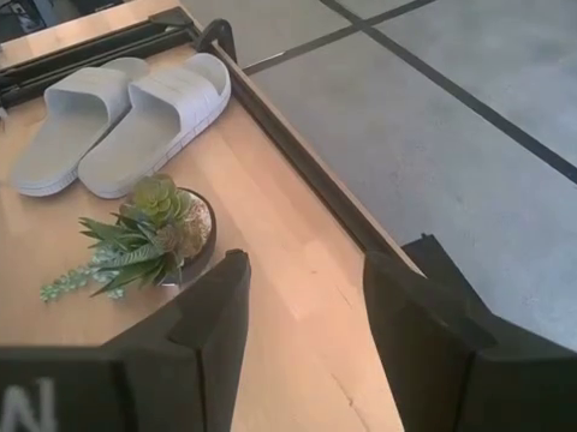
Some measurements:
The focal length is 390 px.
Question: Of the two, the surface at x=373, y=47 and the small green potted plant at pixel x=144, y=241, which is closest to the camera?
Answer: The small green potted plant at pixel x=144, y=241

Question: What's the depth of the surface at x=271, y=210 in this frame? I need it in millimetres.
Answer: 460mm

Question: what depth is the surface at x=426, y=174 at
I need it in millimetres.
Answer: 1615mm

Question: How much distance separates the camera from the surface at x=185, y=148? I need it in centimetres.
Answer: 52.0cm

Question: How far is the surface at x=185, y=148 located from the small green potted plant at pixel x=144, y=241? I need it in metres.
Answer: 0.221m

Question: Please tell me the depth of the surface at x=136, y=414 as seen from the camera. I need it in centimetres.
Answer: 3.9cm

